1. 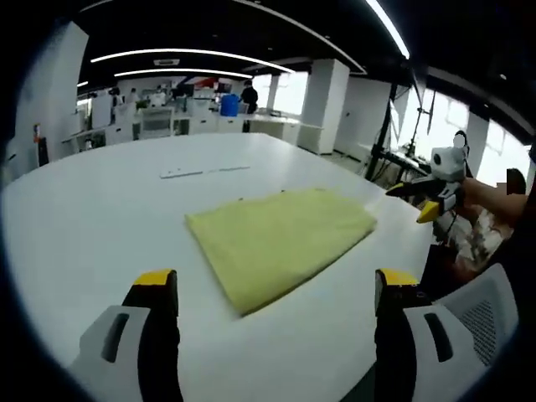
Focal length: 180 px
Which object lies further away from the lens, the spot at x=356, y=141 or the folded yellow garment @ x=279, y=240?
spot at x=356, y=141
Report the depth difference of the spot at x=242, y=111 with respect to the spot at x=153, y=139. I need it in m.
2.98
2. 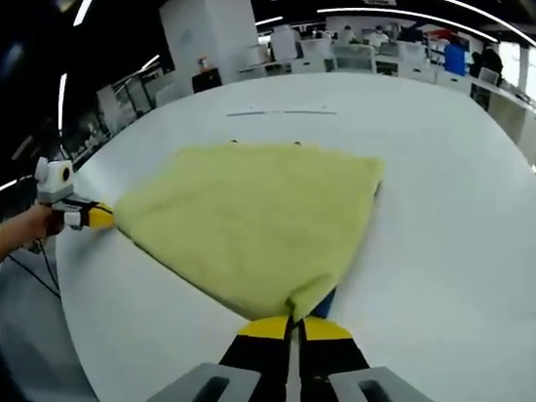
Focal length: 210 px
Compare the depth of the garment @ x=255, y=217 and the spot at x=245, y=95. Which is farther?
spot at x=245, y=95
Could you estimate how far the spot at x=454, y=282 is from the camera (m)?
0.10
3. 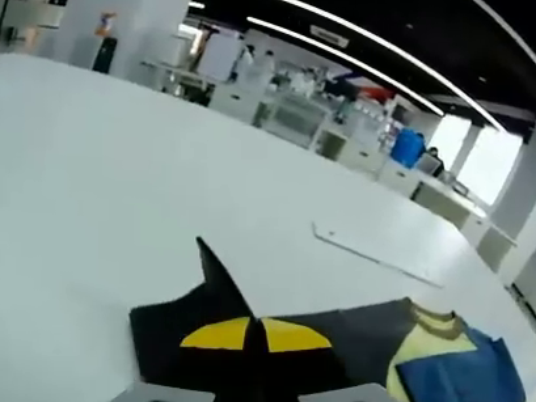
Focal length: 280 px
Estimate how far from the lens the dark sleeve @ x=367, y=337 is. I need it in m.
0.26
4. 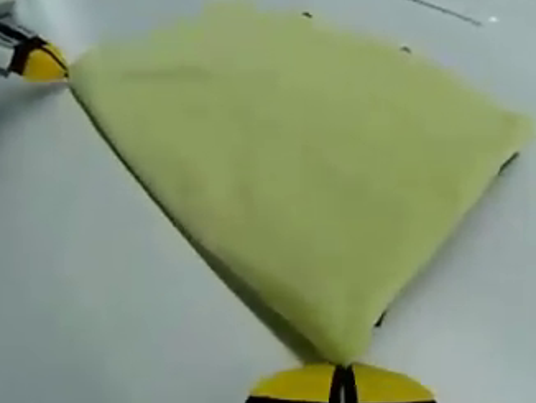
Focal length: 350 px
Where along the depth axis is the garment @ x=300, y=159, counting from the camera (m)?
0.18
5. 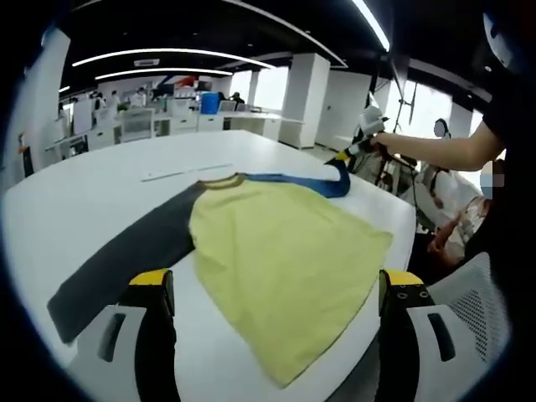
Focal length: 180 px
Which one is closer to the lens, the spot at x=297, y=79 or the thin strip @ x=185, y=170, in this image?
thin strip @ x=185, y=170
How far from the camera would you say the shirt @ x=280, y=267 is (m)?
0.25
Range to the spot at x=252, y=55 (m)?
4.36
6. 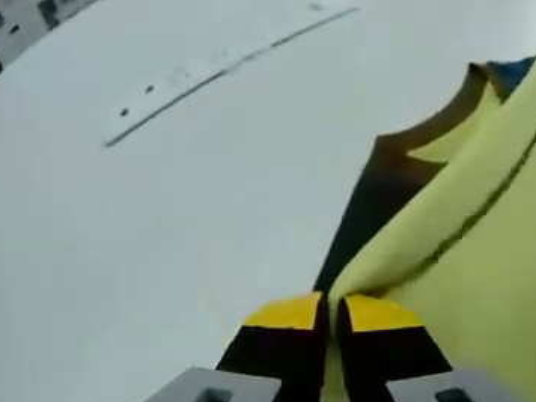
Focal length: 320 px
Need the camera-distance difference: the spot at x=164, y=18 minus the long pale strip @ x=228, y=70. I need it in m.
0.11
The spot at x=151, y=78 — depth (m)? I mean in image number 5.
4.08
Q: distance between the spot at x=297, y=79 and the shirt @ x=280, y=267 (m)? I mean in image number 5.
4.88
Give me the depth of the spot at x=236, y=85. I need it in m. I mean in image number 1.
6.15
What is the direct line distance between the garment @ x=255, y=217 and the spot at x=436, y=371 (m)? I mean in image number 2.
0.20
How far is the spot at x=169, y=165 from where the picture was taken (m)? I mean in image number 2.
0.37
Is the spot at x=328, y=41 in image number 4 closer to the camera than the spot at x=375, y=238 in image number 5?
Yes.
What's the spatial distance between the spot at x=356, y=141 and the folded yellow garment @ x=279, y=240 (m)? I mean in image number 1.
5.22
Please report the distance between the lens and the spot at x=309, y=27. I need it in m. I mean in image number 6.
0.28
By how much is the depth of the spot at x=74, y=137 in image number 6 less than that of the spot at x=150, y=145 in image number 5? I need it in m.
0.40
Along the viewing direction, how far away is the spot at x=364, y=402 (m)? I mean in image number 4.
0.08
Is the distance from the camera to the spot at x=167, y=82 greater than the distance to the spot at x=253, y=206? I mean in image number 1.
Yes.
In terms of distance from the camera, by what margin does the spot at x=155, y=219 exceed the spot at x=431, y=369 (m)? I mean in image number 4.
0.06
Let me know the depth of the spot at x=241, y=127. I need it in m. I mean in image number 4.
0.20
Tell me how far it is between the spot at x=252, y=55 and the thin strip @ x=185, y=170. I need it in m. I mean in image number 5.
5.95
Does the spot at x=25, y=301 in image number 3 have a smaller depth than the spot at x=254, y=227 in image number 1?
Yes.
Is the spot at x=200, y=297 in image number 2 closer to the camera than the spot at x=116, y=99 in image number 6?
Yes.
